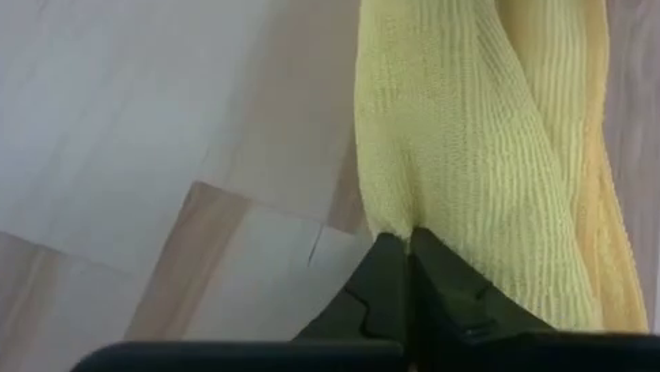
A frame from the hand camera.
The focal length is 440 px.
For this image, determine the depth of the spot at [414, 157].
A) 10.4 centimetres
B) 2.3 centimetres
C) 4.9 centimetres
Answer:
A)
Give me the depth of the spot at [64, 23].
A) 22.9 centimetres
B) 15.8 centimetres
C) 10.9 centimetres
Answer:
C)
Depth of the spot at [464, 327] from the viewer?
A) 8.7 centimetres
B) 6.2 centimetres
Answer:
B)
